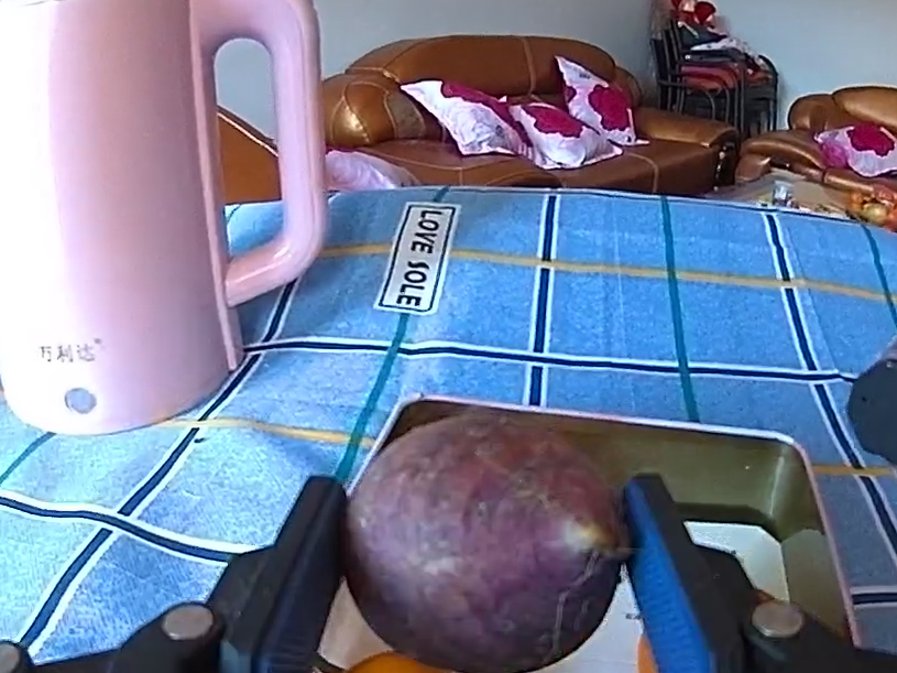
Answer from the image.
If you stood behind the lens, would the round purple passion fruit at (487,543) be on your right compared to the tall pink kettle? yes
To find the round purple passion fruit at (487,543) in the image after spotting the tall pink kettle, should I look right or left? right
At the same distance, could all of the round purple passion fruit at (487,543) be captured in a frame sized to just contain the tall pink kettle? yes
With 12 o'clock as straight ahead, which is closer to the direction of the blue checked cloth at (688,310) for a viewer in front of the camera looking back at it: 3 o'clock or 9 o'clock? 9 o'clock
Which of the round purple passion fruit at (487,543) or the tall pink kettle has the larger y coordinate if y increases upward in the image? the tall pink kettle
